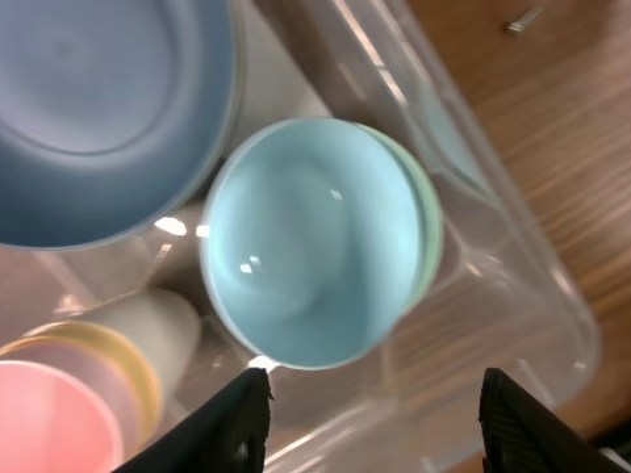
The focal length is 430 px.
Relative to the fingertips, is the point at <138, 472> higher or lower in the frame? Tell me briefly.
In the frame, the point at <138, 472> appears lower than the fingertips.

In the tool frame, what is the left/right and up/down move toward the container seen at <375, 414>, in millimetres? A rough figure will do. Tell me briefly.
You'd move 3 millimetres to the left and 188 millimetres down.

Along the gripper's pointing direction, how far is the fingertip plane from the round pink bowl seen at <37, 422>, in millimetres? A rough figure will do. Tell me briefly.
Something like 50 millimetres.

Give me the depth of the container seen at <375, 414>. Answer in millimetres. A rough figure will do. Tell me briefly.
320 millimetres, roughly.

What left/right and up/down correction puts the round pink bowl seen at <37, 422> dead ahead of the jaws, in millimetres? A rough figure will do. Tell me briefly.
Correction is 139 millimetres to the left and 71 millimetres down.

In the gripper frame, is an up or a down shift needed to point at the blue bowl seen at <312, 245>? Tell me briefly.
Move down.

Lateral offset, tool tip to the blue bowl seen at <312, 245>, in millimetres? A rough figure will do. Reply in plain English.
For the blue bowl seen at <312, 245>: 36 millimetres to the left.

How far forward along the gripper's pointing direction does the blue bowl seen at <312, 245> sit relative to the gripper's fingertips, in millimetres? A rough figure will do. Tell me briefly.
137 millimetres or so.

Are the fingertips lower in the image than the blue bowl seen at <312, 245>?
Yes.

